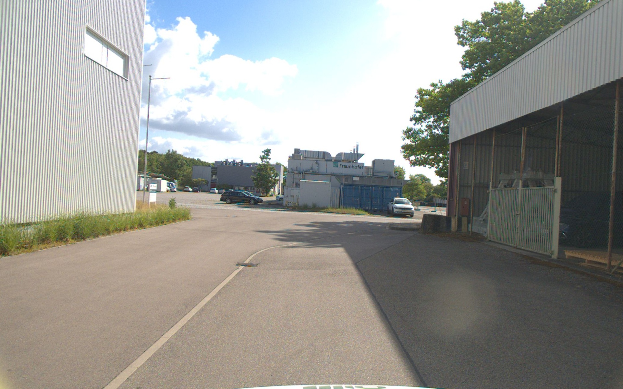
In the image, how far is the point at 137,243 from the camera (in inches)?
549

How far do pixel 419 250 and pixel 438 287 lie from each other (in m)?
6.13

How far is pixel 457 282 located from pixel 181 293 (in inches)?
194

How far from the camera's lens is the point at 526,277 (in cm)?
1049

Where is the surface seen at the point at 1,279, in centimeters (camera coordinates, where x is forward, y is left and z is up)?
(806, 484, -130)

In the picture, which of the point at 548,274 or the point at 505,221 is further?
the point at 505,221

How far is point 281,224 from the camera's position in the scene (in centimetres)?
2449

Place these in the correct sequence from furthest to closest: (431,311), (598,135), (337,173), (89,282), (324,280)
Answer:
(337,173) > (598,135) > (324,280) > (89,282) > (431,311)

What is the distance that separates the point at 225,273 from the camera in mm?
10410

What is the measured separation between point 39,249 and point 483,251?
11602 millimetres

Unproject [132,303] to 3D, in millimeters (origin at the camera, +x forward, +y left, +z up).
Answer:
(7224, 2538, -1473)

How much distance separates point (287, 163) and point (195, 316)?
52397mm

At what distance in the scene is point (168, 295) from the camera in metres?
7.91

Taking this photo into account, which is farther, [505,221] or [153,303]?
[505,221]

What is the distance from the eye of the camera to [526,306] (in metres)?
7.64

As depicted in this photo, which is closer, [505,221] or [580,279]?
[580,279]

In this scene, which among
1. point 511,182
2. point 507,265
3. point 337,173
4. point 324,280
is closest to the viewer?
point 324,280

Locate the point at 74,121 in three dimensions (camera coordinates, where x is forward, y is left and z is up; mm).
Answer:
(17680, 8172, 2254)

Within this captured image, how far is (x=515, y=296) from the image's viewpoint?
842 cm

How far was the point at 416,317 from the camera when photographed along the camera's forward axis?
6.95m

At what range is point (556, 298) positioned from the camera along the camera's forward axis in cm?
837

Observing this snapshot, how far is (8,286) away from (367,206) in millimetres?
45799

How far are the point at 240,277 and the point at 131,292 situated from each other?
2.68 meters
